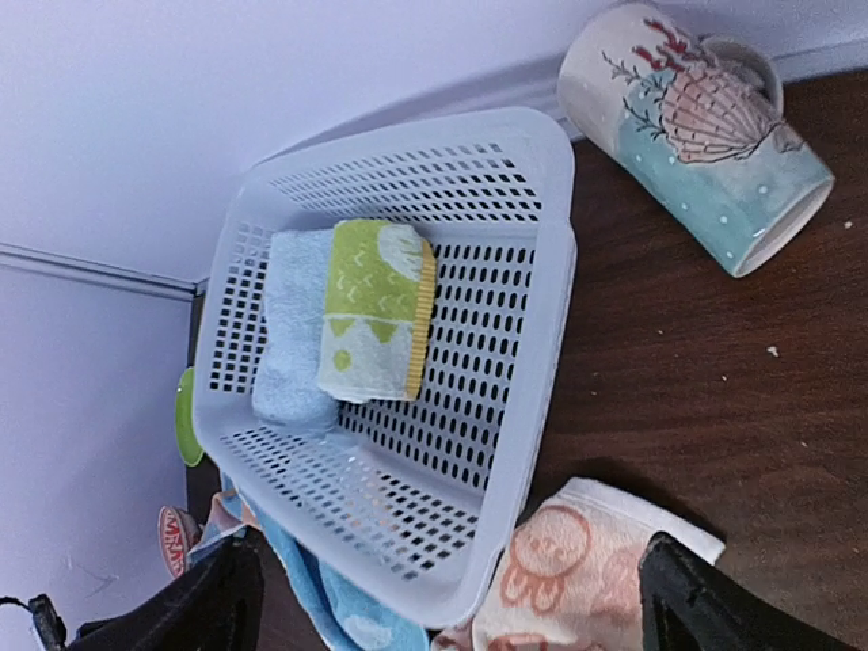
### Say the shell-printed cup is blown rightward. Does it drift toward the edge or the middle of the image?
The edge.

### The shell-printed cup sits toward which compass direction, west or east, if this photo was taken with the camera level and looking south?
West.

